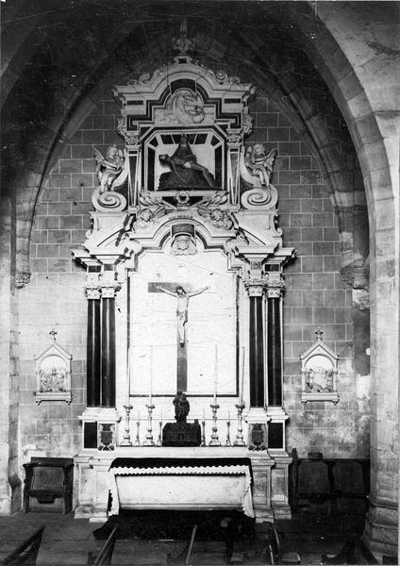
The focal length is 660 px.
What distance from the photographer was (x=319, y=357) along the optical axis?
1030cm

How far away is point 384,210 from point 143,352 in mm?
4588

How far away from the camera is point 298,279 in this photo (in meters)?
10.5

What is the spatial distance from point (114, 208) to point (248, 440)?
4.15 metres

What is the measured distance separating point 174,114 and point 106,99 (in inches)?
48.6

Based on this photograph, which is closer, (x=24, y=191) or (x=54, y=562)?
(x=54, y=562)

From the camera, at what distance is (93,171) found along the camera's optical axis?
1089 centimetres

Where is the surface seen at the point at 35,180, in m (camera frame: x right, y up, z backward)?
(-2.70, 1.68, -10.78)

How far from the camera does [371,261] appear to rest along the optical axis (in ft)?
25.8

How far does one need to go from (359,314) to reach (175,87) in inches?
184

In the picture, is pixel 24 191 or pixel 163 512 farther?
pixel 24 191

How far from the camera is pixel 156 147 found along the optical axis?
35.0ft

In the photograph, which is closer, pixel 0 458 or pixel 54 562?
pixel 54 562

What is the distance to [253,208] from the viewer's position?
10.3 metres

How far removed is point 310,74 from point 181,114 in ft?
6.95

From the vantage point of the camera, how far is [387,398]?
750 centimetres

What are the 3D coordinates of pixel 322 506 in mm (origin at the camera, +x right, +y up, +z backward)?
(1839, -3358, -9898)

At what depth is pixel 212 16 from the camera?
10.2 metres

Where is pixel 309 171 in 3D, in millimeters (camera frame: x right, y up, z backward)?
(1778, 1808, -10641)

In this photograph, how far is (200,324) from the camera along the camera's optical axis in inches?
412

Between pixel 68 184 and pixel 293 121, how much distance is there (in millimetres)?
3839
